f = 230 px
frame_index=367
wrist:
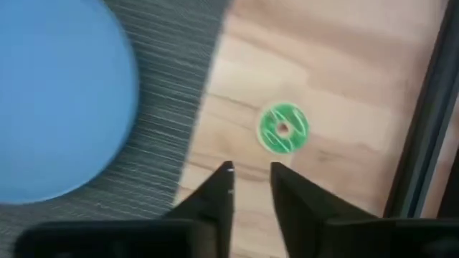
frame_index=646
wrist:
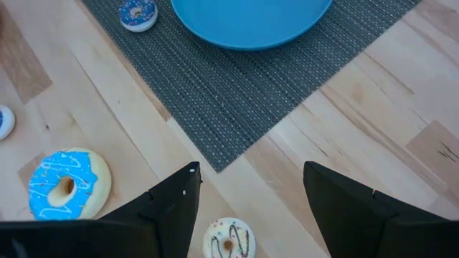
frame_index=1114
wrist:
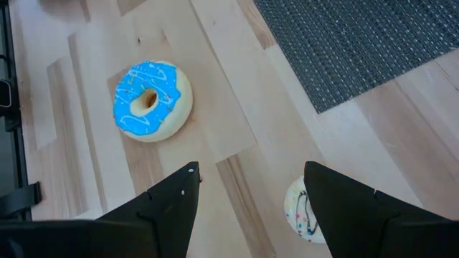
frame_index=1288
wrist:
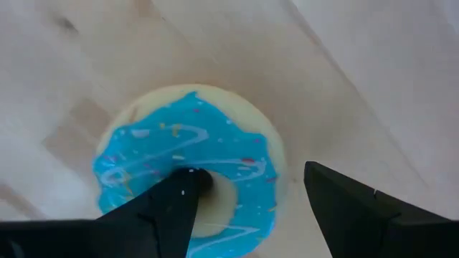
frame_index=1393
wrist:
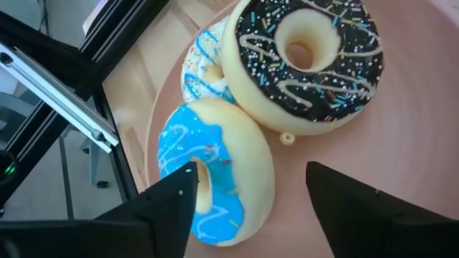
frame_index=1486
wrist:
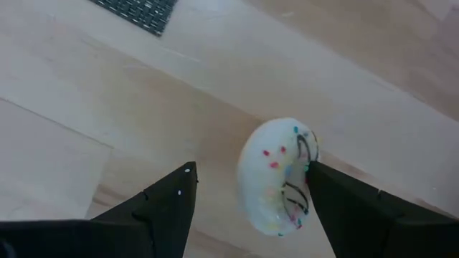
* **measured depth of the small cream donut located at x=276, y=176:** 11cm
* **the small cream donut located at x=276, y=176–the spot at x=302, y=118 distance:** 3cm
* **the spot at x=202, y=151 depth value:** 11cm
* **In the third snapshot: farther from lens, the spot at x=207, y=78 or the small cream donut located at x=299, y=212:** the spot at x=207, y=78
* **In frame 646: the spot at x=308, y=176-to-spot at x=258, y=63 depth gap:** 18cm
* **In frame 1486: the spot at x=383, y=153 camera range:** 12cm
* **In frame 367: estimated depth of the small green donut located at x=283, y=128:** 23cm
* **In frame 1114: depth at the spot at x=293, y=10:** 22cm
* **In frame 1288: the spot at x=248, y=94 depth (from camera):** 11cm
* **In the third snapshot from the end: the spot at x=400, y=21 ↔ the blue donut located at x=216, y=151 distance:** 9cm
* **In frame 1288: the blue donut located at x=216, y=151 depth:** 9cm
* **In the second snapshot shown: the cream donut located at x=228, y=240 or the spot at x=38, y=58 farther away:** the spot at x=38, y=58
